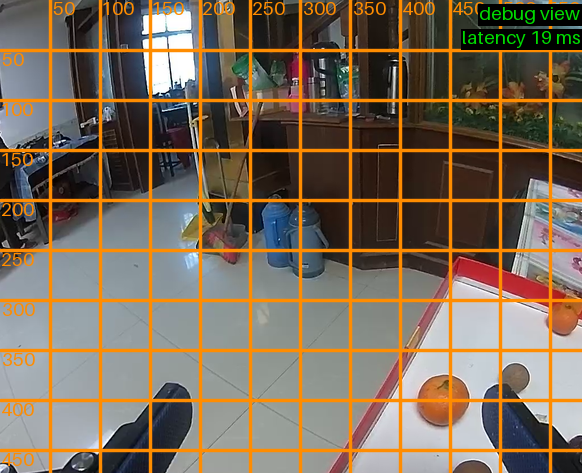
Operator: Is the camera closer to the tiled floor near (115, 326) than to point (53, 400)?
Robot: nope
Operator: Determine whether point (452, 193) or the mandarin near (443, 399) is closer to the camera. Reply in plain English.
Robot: Closer: the mandarin near (443, 399)
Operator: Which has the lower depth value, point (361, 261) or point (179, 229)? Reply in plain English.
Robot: I'd say point (361, 261).
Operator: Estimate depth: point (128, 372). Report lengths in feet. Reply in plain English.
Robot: Its depth is about 4.2 ft.
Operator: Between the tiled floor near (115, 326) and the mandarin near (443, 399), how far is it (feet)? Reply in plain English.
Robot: Just about 5.7 ft.
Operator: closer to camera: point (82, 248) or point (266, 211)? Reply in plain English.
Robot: Pretty sure it's point (266, 211).
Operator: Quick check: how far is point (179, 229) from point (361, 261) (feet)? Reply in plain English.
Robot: It comes to 4.7 ft.
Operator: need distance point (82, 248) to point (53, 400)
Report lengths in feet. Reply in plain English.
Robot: It's about 5.2 ft.
